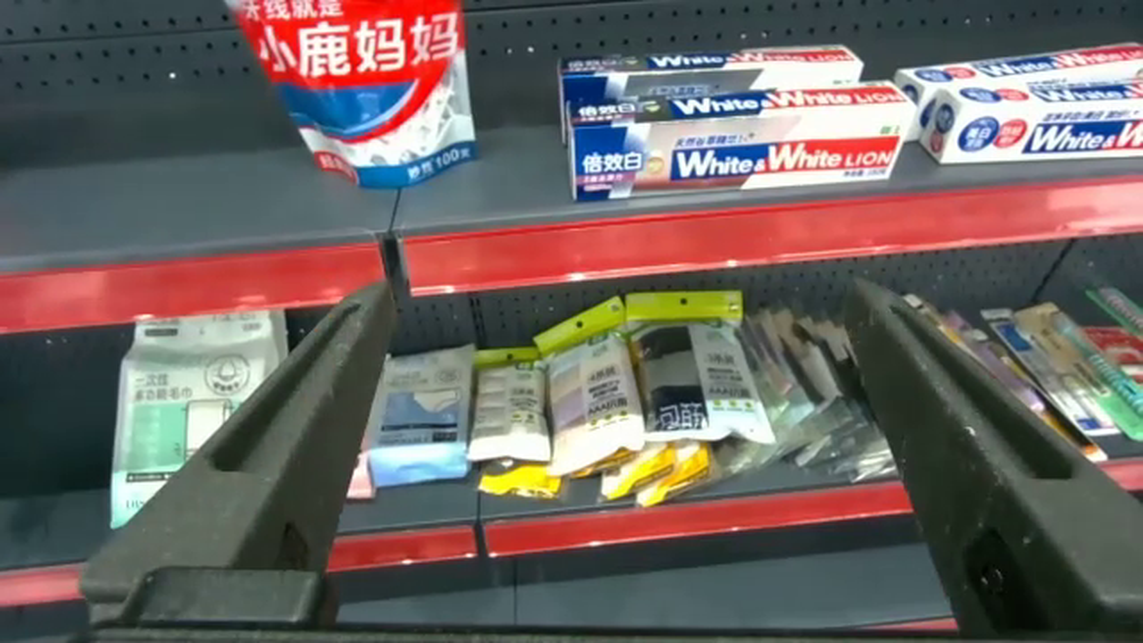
Before I do anything, I need to know how wide the box at (779, 136) is. Report lengths in cm. Number only.
6.2
What is the longest dimension of the box at (779, 136) in cm? Number only.
22.1
